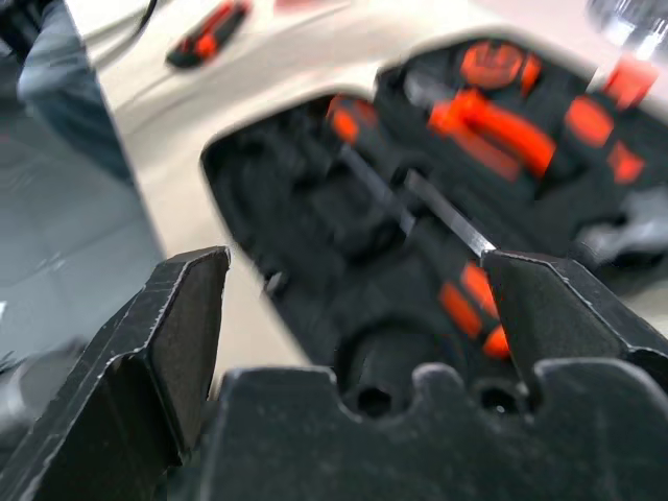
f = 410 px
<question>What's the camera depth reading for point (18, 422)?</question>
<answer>around 0.323 m</answer>
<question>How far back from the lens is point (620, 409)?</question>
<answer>around 0.046 m</answer>
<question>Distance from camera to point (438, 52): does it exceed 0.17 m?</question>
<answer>yes</answer>
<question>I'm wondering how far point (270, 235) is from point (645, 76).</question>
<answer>around 0.279 m</answer>
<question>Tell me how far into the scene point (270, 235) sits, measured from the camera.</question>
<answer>around 0.266 m</answer>
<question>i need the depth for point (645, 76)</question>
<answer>around 0.287 m</answer>
